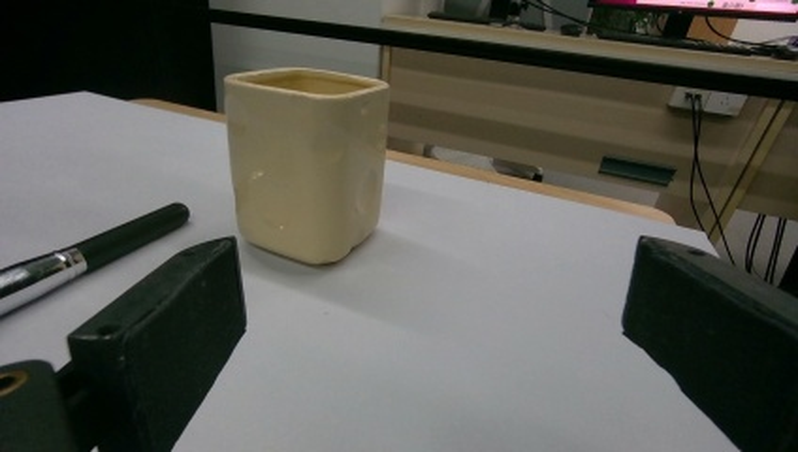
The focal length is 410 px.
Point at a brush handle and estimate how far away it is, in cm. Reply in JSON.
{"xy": [93, 249], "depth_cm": 23.9}
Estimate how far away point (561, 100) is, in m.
1.274
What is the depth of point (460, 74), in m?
1.368
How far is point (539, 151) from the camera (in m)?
1.382
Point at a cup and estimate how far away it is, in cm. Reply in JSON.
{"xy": [307, 164], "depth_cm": 22.6}
